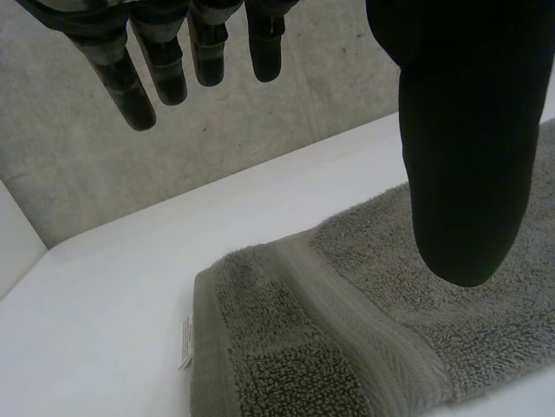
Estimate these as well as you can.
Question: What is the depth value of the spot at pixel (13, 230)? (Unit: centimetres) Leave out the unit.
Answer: 56.6

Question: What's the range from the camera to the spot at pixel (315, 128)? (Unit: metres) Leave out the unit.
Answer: 0.697

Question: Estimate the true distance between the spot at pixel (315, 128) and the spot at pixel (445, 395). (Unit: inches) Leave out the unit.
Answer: 22.8

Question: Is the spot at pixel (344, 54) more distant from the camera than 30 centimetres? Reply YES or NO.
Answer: YES.

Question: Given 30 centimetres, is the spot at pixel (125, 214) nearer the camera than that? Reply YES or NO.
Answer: NO.

